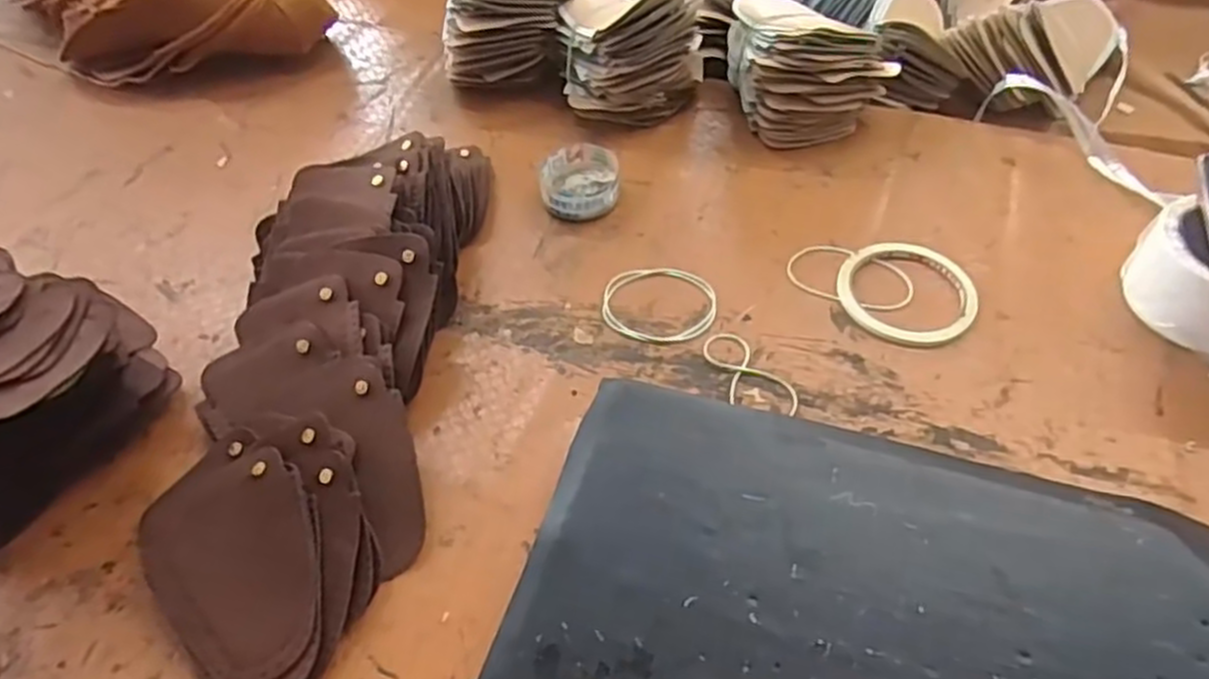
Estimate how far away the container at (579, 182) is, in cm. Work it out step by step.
Edge pixels: (539, 182), (619, 182)
True size ≈ 6.5 cm
Size in pixels = 619 − 539 = 80 px
Focal length ≈ 760 px
Depth = focal length × true size / size in pixels = 760 × 6.5 / 80 = 61.8 cm
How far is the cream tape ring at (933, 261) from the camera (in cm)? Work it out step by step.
Edge pixels: (835, 296), (978, 296)
True size ≈ 10.2 cm
Size in pixels = 978 − 835 = 143 px
Depth = focal length × true size / size in pixels = 760 × 10.2 / 143 = 54.2 cm
